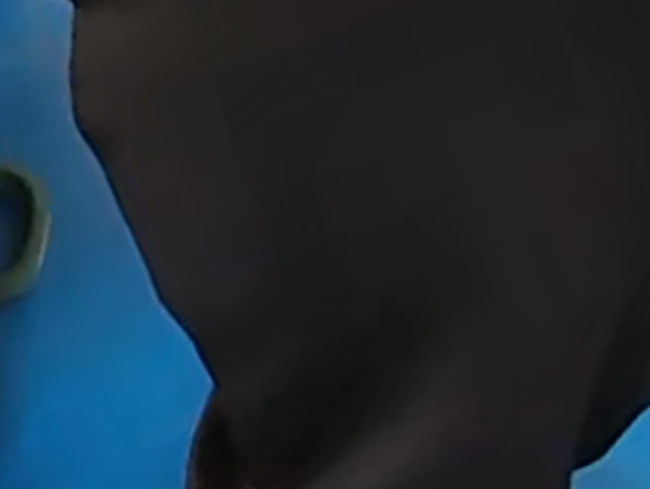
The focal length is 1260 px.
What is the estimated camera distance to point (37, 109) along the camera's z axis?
73.0cm

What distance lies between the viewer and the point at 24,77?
0.732 m

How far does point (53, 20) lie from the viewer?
2.426ft

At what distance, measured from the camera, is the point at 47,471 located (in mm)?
534

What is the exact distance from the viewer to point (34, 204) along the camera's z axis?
2.029 feet

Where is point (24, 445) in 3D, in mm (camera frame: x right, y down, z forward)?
(-131, 88, 540)

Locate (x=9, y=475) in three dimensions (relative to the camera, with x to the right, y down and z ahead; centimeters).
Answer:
(-13.6, 9.9, 53.1)

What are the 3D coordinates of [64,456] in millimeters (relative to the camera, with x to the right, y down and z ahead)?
(-114, 92, 541)

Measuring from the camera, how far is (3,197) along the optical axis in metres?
0.619

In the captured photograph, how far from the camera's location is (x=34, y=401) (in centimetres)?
55.7

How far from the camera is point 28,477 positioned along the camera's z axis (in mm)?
531

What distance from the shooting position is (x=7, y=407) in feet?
1.807

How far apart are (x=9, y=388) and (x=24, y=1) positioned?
27.6cm
